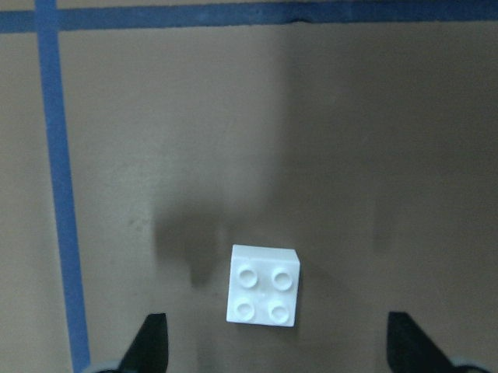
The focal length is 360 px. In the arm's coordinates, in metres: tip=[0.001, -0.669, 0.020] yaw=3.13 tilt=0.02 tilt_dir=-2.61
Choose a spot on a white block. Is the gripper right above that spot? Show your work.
White block: pixel (263, 285)
Where the gripper would land: (278, 312)
Offset right in the image ≈ -0.007 m
Offset up in the image ≈ 0.011 m
Image right, in the arm's axes = (cos(yaw), sin(yaw)) = (cos(3.13), sin(3.13)) = (-1.000, 0.012)
Image up, in the arm's axes = (-sin(yaw), cos(yaw)) = (-0.012, -1.000)
Move = offset right × image right + offset up × image up = -0.007 × (-1.000, 0.012) + 0.011 × (-0.012, -1.000) = (0.007, -0.011) m
New position = tip + move = (0.001, -0.669) + (0.007, -0.011) = (0.008, -0.680) m
Length of the move = √(0.007² + (-0.011)²) = 0.013 m
Lined up (within 0.02 m)? 0.013 < 0.02, so yes
